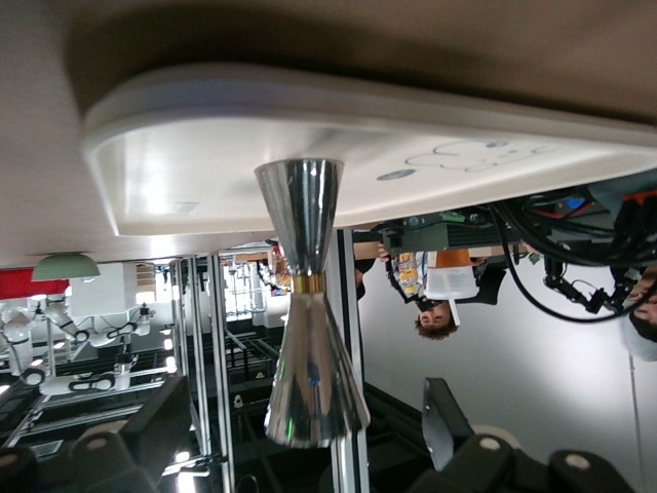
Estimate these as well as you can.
distance, fingertips to the steel hourglass-shaped jigger seen at [307, 298] = 4.3 centimetres
